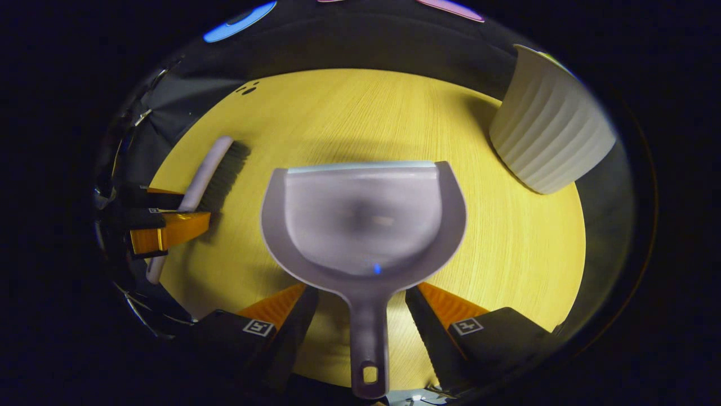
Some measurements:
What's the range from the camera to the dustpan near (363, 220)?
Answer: 14.1 centimetres, roughly.
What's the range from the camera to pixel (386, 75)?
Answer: 27.7 centimetres, roughly.
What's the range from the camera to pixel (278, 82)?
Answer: 25.1 centimetres, roughly.
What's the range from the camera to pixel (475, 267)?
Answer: 15.1 centimetres, roughly.
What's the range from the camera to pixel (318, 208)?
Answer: 14.1 centimetres, roughly.
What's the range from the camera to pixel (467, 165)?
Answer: 20.1 centimetres, roughly.
